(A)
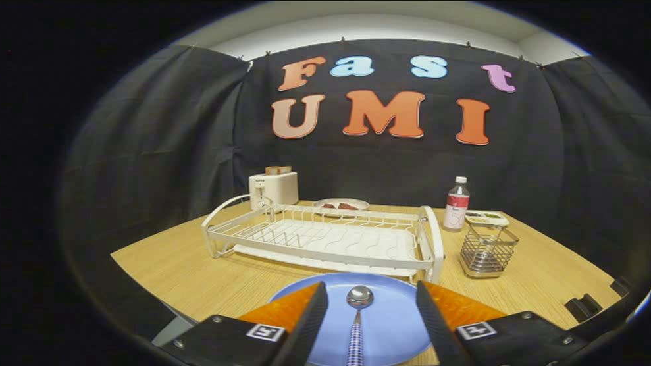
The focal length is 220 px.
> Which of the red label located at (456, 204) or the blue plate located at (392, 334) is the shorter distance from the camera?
Out of the red label located at (456, 204) and the blue plate located at (392, 334), closest to the camera is the blue plate.
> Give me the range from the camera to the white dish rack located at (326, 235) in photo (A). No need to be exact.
The white dish rack located at (326, 235) in photo (A) is at a depth of 21 in.
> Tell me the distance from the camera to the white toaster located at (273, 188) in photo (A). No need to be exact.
The white toaster located at (273, 188) in photo (A) lies at roughly 29 in from the camera.
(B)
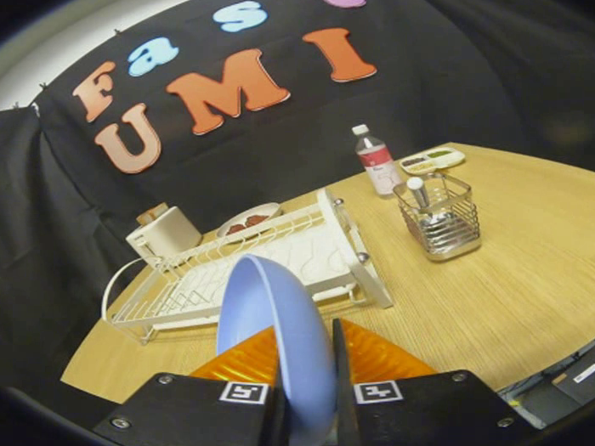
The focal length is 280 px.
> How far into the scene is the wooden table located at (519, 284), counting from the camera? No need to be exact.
The camera is separated from the wooden table located at (519, 284) by 8 in.
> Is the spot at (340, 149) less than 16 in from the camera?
No.
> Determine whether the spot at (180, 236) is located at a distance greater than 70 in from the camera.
No.
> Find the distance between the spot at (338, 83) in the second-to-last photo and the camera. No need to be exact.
The spot at (338, 83) in the second-to-last photo lies at roughly 37 in from the camera.
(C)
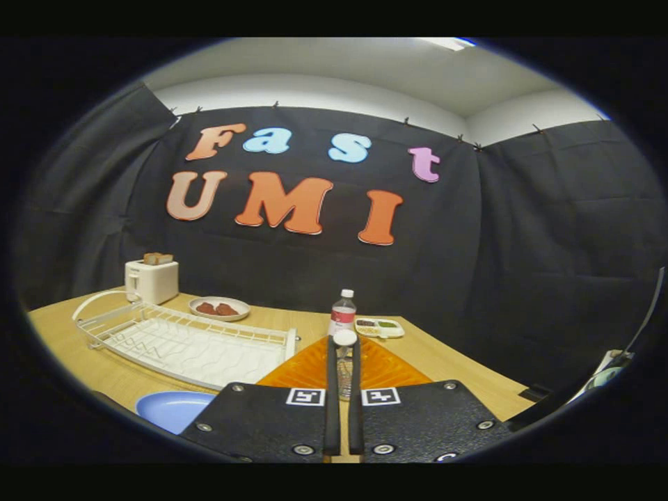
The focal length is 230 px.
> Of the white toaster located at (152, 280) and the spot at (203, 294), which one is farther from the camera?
Between the spot at (203, 294) and the white toaster located at (152, 280), the greater distance from the camera belongs to the spot at (203, 294).
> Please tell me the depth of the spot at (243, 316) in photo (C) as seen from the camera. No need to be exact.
Along the camera's viewing axis, the spot at (243, 316) in photo (C) is 26 in out.
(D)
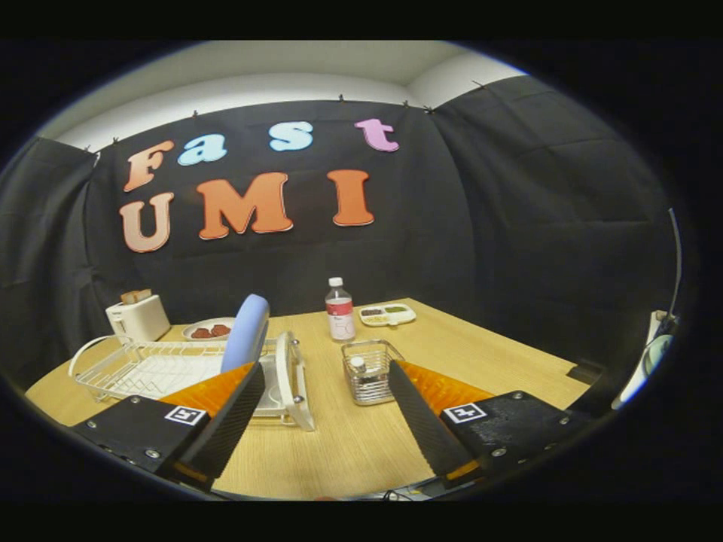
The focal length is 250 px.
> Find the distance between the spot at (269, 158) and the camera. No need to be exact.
From the viewpoint of this photo, the spot at (269, 158) is 31 in away.
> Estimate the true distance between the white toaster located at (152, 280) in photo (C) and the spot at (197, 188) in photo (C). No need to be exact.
The real-world distance between the white toaster located at (152, 280) in photo (C) and the spot at (197, 188) in photo (C) is approximately 20 in.
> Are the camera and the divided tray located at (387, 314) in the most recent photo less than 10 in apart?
No.
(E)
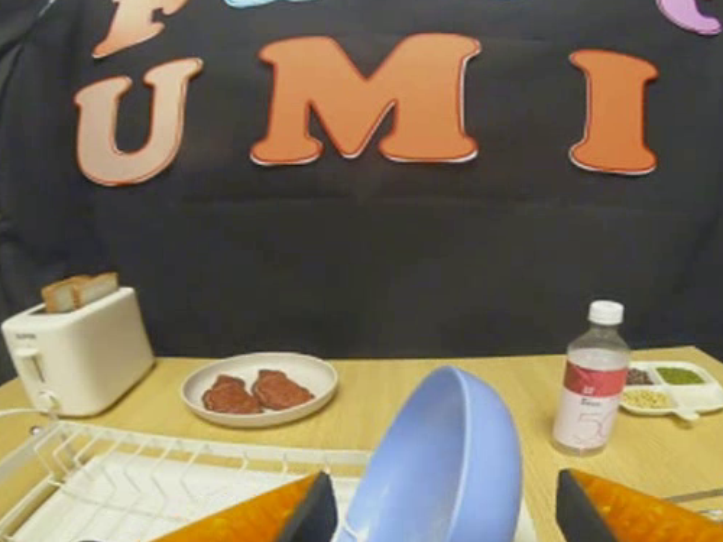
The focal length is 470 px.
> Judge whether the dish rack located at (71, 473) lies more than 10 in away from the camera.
Yes.
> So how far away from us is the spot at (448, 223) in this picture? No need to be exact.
By my estimate, the spot at (448, 223) is 28 in from the camera.
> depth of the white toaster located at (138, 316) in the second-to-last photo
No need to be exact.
The distance from the camera to the white toaster located at (138, 316) in the second-to-last photo is 19 in.
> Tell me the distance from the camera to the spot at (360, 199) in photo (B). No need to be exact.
The photo places the spot at (360, 199) in photo (B) at a depth of 25 in.
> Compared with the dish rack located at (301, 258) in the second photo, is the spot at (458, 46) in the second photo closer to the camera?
No.
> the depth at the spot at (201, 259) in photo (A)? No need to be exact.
Along the camera's viewing axis, the spot at (201, 259) in photo (A) is 16 in out.
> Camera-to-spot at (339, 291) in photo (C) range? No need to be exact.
Seen from the camera, the spot at (339, 291) in photo (C) lies at a depth of 34 in.
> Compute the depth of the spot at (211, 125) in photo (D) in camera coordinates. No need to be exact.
Looking through the camera, the spot at (211, 125) in photo (D) is about 27 in away.
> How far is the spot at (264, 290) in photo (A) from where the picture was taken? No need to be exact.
The spot at (264, 290) in photo (A) sits 12 in from the camera.
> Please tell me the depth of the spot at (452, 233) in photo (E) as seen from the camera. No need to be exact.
From where the picture was taken, the spot at (452, 233) in photo (E) is about 28 in away.
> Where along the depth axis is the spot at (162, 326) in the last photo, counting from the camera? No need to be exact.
The photo places the spot at (162, 326) in the last photo at a depth of 31 in.
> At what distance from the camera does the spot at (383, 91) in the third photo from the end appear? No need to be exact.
From where the picture was taken, the spot at (383, 91) in the third photo from the end is about 48 in away.
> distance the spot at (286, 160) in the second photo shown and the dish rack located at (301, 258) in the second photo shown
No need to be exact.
Measured point to point, the spot at (286, 160) in the second photo shown and the dish rack located at (301, 258) in the second photo shown are 21 in apart.
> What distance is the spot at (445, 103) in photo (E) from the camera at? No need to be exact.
Relative to the camera, the spot at (445, 103) in photo (E) sits at a depth of 26 in.
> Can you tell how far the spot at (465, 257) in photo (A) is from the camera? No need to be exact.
From the lens, the spot at (465, 257) in photo (A) is about 13 in away.
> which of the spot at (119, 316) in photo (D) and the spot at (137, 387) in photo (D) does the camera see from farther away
Of the spot at (119, 316) in photo (D) and the spot at (137, 387) in photo (D), the one farther from the camera is the spot at (119, 316) in photo (D).
